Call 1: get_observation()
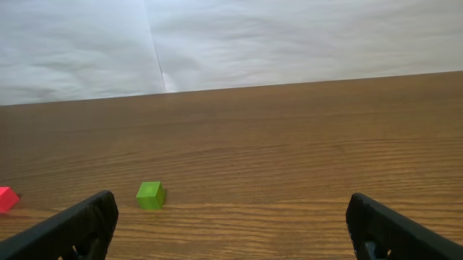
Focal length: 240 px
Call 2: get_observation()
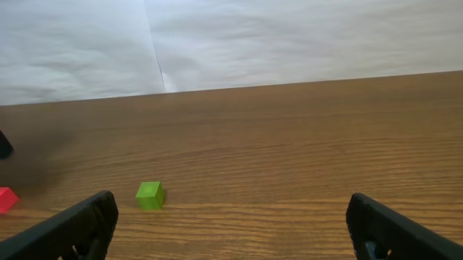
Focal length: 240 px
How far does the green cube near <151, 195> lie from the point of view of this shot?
30.4 cm

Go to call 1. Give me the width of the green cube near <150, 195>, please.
3.6 cm

